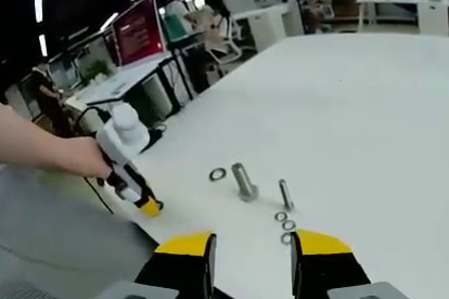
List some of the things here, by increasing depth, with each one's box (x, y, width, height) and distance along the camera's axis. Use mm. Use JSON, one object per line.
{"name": "small metal bolt", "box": [279, 179, 15, 32], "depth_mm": 318}
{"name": "small metal bolt", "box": [232, 162, 26, 41], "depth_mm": 354}
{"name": "metal washer", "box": [209, 167, 18, 15], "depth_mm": 438}
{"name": "white desk", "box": [65, 52, 116, 64], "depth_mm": 711}
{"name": "white office chair", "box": [205, 17, 38, 59], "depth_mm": 2652}
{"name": "green potted plant", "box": [80, 60, 30, 24], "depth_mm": 3004}
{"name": "white desk", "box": [232, 2, 71, 50], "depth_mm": 3309}

